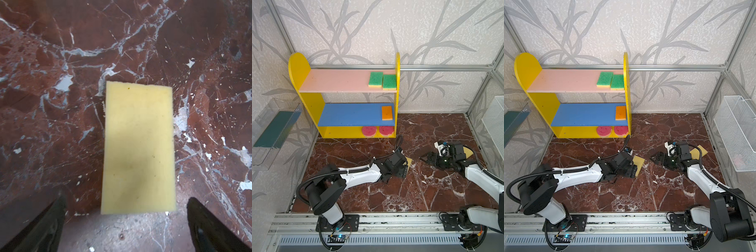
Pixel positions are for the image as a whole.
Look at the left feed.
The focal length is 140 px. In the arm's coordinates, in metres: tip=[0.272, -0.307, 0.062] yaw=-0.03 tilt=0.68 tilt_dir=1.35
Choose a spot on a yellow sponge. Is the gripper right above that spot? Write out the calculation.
Yellow sponge: pixel (138, 148)
Where the gripper would land: (118, 193)
Gap right in the picture ≈ 0.020 m
Gap up in the picture ≈ 0.038 m
Picture right, in the arm's axes = (cos(yaw), sin(yaw)) = (cos(-0.03), sin(-0.03)) = (1.000, -0.030)
Picture up, in the arm's axes = (-sin(yaw), cos(yaw)) = (0.030, 1.000)
Move = gap right * picture right + gap up * picture up = 0.020 * (1.000, -0.030) + 0.038 * (0.030, 1.000) = (0.021, 0.037) m
New position = tip + move = (0.272, -0.307) + (0.021, 0.037) = (0.293, -0.270) m
Length of the move = sqrt(0.021^2 + 0.037^2) = 0.043 m
Lined up (within 0.02 m)? 0.043 >= 0.02, so no
